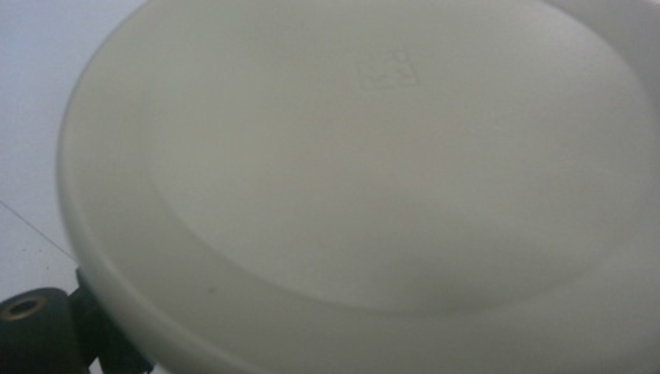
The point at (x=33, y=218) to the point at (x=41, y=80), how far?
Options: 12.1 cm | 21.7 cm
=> 12.1 cm
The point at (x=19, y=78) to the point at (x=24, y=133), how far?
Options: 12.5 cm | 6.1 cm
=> 6.1 cm
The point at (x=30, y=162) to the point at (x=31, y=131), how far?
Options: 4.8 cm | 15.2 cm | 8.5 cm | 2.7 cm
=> 2.7 cm
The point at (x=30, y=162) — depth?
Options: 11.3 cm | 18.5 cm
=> 18.5 cm
